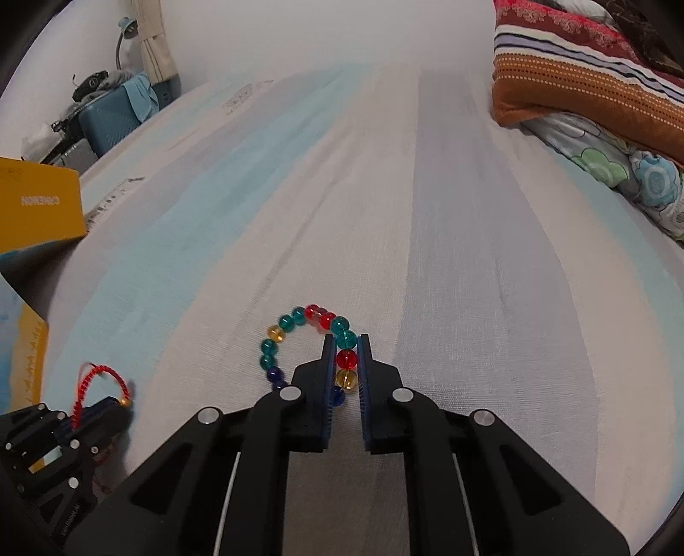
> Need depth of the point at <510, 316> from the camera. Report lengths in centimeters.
around 15.5 cm
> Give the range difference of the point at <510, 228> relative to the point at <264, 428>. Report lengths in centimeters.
around 15.5 cm
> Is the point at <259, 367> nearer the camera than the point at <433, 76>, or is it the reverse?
the point at <259, 367>
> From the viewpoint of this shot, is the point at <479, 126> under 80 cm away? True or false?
true
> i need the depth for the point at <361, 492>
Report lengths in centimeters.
around 9.5 cm
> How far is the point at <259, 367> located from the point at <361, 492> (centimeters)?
around 8.9 cm
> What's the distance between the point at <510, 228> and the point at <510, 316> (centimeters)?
around 10.6 cm
